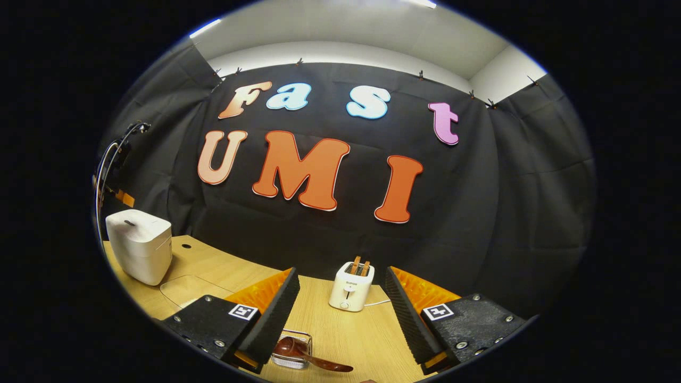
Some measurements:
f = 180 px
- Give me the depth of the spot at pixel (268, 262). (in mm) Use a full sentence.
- Measured from the camera, the spot at pixel (268, 262) is 731 mm away.
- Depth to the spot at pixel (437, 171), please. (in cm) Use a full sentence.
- The range from the camera to the spot at pixel (437, 171) is 70.1 cm.
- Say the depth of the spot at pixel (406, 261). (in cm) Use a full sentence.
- The camera is separated from the spot at pixel (406, 261) by 72.1 cm.
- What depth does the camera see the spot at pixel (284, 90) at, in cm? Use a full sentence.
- The z-distance from the camera to the spot at pixel (284, 90) is 76.6 cm.
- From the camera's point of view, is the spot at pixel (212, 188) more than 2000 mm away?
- nope
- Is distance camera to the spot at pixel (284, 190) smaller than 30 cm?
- nope
